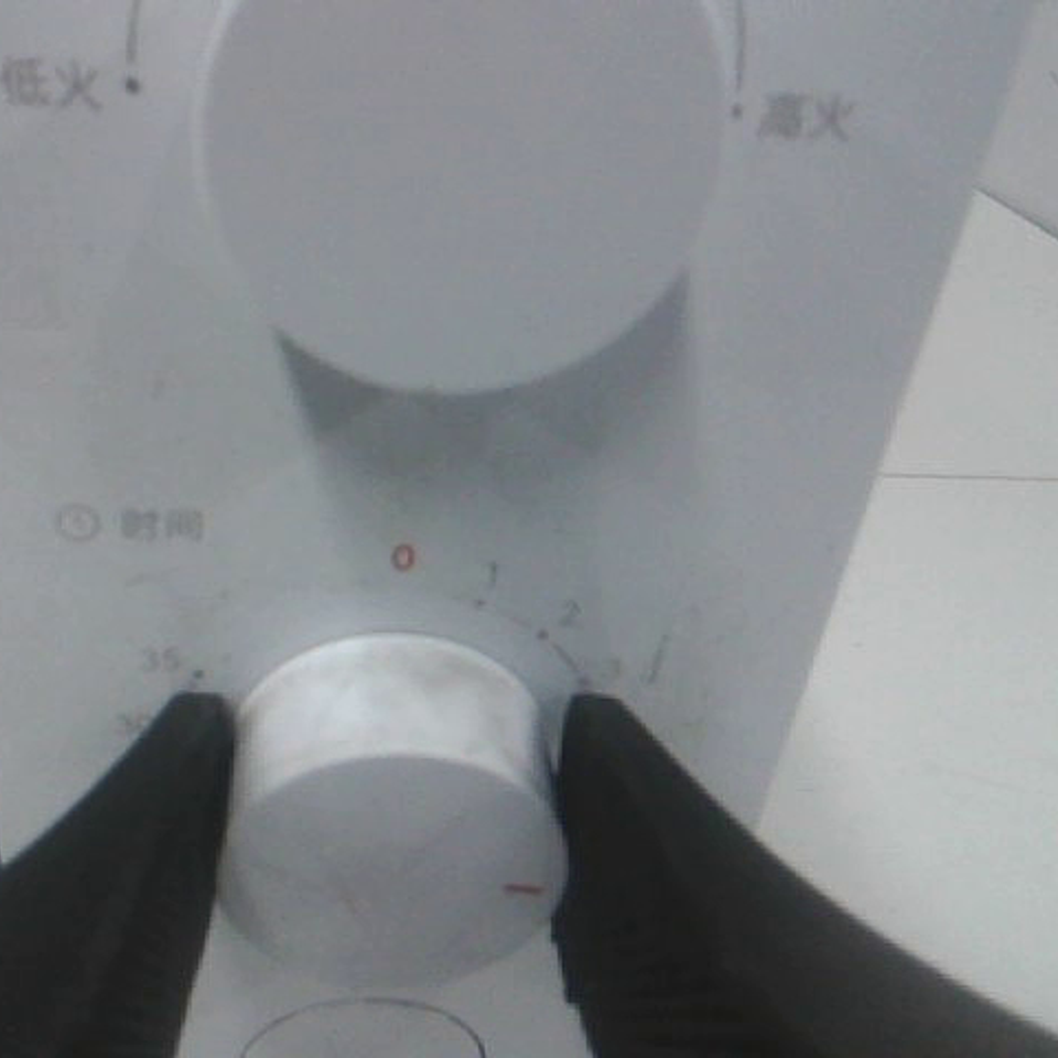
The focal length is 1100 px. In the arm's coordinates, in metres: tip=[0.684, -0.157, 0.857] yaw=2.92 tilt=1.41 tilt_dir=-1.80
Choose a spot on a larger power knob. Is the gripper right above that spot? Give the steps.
Larger power knob: pixel (457, 168)
Where the gripper would land: (393, 774)
Error right in the image ≈ -0.001 m
Error up in the image ≈ -0.015 m (measured in the arm's xy plane; from this camera angle, the point appears above the landing spot)
Image right, in the arm's axes = (cos(yaw), sin(yaw)) = (cos(2.92), sin(2.92)) = (-0.976, 0.220)
Image up, in the arm's axes = (-sin(yaw), cos(yaw)) = (-0.220, -0.976)
Move = error right × image right + error up × image up = -0.001 × (-0.976, 0.220) + (-0.015) × (-0.220, -0.976) = (0.004, 0.014) m
New position = tip + move = (0.684, -0.157) + (0.004, 0.014) = (0.688, -0.143) m
Length of the move = √(0.004² + 0.014²) = 0.015 m
Lined up (within 0.02 m)? 0.015 < 0.02, so yes
